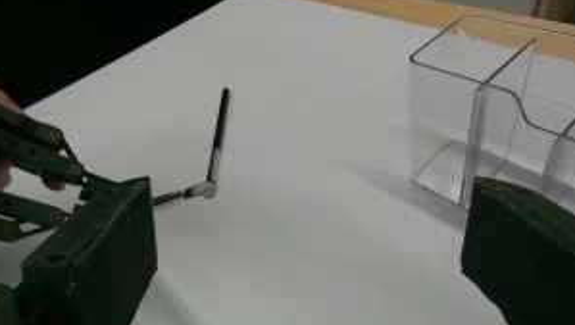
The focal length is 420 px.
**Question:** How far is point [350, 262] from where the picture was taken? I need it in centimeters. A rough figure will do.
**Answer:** 27

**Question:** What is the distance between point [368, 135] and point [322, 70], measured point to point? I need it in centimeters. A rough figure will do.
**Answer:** 12

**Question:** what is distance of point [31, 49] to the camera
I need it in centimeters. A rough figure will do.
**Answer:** 111

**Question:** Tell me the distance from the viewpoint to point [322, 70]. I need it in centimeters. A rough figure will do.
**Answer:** 44

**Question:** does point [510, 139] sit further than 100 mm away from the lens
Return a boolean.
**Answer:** True

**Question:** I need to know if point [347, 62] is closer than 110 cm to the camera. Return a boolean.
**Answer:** True

